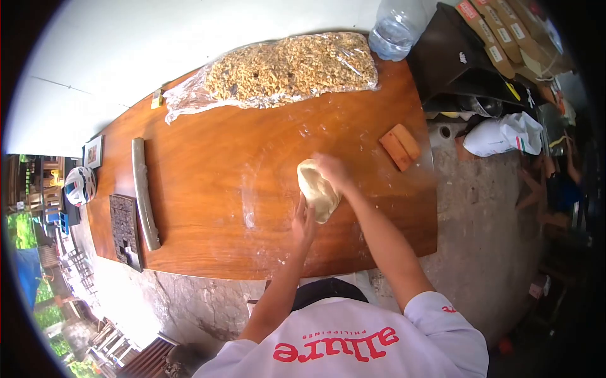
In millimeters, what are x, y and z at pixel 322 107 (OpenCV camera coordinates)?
(68, -269, 615)

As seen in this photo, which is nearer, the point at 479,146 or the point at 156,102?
the point at 156,102

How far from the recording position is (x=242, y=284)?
1.523 meters

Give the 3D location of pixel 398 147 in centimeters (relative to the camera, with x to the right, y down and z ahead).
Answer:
(31.7, -13.3, 58.1)

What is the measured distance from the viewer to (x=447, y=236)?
1.335 meters

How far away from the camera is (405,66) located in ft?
1.857

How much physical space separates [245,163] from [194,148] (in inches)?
9.44

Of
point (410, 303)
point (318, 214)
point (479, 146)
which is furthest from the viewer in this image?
point (479, 146)

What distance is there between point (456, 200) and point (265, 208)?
1.622m

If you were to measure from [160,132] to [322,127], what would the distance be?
705 mm

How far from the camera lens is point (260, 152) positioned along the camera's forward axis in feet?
2.074

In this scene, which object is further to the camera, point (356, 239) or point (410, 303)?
point (356, 239)

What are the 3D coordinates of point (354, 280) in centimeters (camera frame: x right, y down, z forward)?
(17.5, 31.3, 58.5)

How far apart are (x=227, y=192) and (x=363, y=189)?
469 mm

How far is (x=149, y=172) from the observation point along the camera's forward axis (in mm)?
701

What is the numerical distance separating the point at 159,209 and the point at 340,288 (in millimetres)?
813

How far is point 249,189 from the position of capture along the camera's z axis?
0.647 meters

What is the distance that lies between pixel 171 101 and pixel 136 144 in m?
0.261

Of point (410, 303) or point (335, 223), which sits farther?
point (335, 223)

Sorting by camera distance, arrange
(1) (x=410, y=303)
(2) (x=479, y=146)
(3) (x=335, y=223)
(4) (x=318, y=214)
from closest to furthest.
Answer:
(1) (x=410, y=303)
(4) (x=318, y=214)
(3) (x=335, y=223)
(2) (x=479, y=146)

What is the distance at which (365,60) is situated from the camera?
554 mm

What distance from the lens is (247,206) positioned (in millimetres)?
651

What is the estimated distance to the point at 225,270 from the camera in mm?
680
